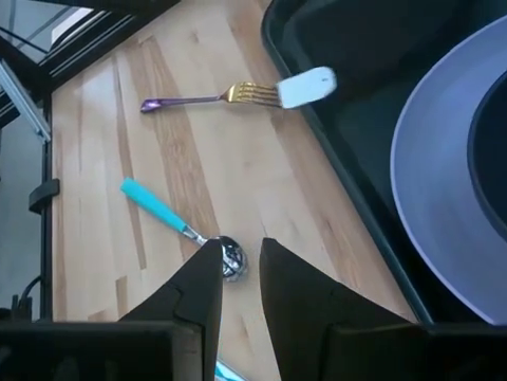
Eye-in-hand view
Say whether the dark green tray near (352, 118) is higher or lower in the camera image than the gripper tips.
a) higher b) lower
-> a
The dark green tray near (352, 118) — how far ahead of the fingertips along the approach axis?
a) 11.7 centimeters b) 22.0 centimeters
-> b
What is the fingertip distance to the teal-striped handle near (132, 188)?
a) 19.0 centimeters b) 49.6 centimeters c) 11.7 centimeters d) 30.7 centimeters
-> d
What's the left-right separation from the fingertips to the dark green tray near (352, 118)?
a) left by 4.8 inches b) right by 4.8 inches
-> b
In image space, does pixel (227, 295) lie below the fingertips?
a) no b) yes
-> b
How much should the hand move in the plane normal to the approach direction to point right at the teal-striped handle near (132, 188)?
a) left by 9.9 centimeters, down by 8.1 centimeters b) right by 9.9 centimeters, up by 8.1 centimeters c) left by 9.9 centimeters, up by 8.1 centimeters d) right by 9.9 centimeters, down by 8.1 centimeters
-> a
